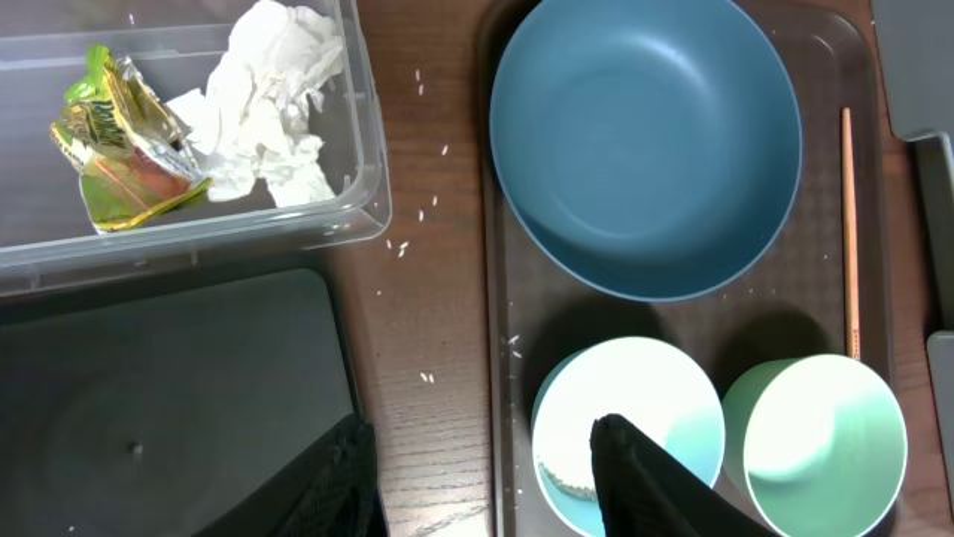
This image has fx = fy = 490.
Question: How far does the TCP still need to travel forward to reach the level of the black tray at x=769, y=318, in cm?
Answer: 22.7 centimeters along the approach axis.

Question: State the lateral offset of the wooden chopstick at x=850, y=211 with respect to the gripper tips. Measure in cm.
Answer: 27.6 centimeters right, roughly.

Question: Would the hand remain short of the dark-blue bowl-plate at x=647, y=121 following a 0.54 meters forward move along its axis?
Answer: No.

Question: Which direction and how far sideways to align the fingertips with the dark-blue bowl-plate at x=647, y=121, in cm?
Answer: Just about 11.6 centimeters right.

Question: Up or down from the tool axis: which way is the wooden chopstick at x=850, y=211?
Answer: It's down in the gripper's frame.

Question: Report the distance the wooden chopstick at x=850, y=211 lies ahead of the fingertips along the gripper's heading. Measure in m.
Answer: That'd be 0.271 meters.

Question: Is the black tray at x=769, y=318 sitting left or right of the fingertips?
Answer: Should be right.

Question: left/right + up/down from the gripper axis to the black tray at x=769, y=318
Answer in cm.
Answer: It's 21.0 centimeters right and 11.3 centimeters down in the gripper's frame.

